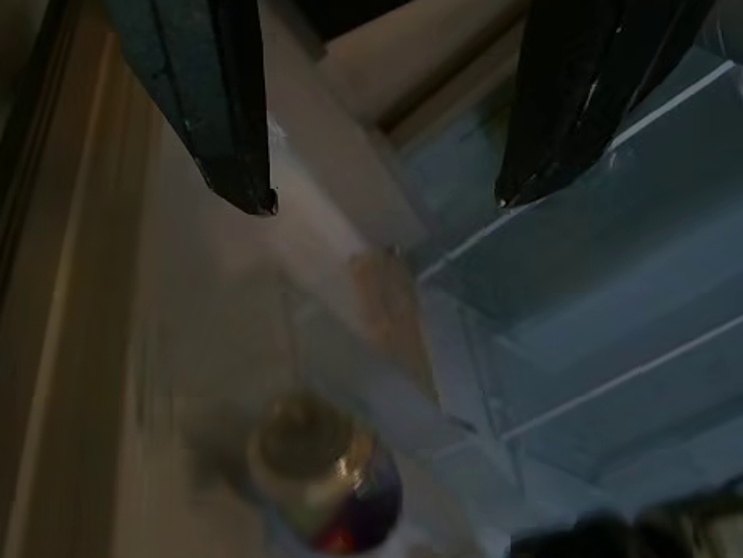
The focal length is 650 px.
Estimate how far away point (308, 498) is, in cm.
28.9
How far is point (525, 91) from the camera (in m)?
0.095
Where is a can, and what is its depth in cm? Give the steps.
Pixel: (324, 485)
Opposite edges: (283, 517), (370, 430)
Size in the image = sqrt((370 - 283)^2 + (517 - 430)^2) = 123 px
Actual size: about 5.6 cm
Distance from the camera = focal length * actual size / size in the image = 650 * 5.6 / 123 = 29.6 cm
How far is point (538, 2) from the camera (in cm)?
8.7
